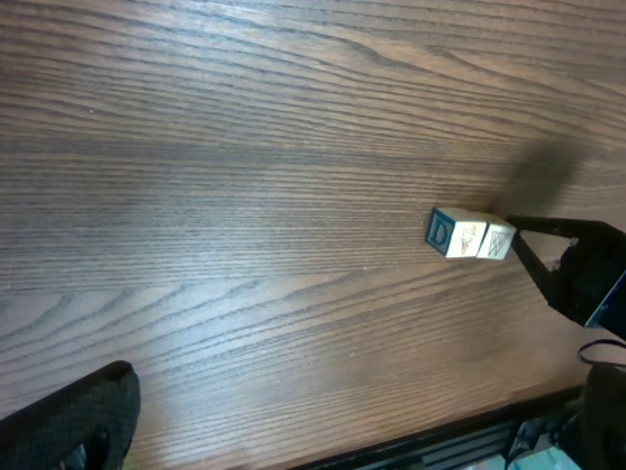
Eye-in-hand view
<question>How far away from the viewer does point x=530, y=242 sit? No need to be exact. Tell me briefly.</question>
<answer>The depth is 381 mm.</answer>
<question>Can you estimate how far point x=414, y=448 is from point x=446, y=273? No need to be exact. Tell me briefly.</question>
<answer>Somewhere around 205 mm.</answer>
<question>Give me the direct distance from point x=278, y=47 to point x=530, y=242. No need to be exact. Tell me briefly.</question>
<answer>Around 287 mm, point to point.</answer>
